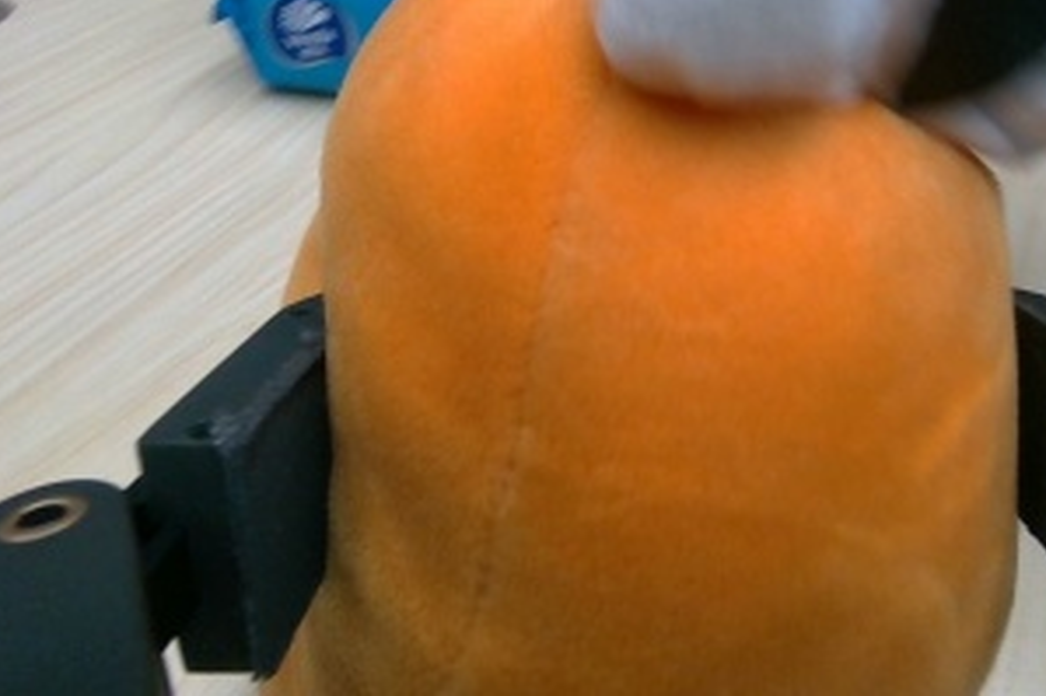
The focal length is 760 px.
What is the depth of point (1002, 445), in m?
0.072
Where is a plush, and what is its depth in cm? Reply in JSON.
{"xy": [666, 292], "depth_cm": 6.1}
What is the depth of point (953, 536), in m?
0.067
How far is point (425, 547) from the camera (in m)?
0.066
